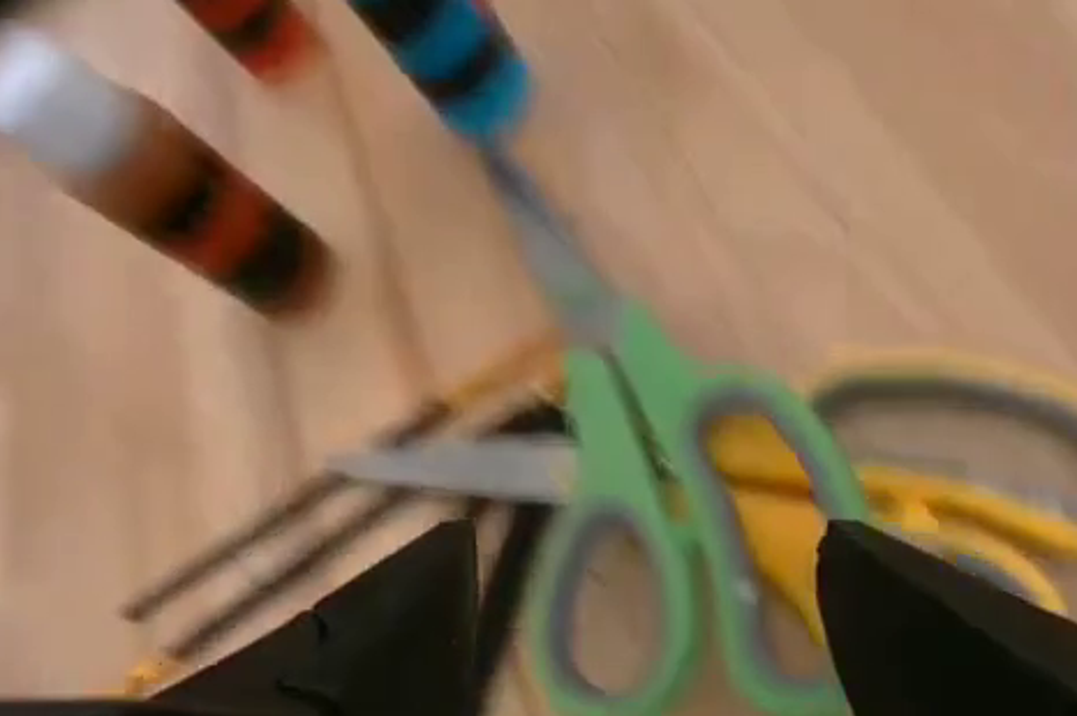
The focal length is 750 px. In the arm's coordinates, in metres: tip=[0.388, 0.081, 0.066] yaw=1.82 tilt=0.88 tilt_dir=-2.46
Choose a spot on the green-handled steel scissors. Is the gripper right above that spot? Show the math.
Green-handled steel scissors: pixel (639, 520)
Going straight down, the gripper lands at: (745, 606)
Gap right in the picture ~ -0.021 m
Gap up in the picture ~ 0.020 m
Picture right, in the arm's axes = (cos(yaw), sin(yaw)) = (cos(1.82), sin(1.82)) = (-0.247, 0.969)
Picture up, in the arm's axes = (-sin(yaw), cos(yaw)) = (-0.969, -0.247)
Move = gap right * picture right + gap up * picture up = -0.021 * (-0.247, 0.969) + 0.020 * (-0.969, -0.247) = (-0.014, -0.025) m
New position = tip + move = (0.388, 0.081) + (-0.014, -0.025) = (0.374, 0.056) m
Length of the move = sqrt((-0.014)**2 + (-0.025)**2) = 0.029 m
Lined up (within 0.02 m)? 0.029 >= 0.02, so no
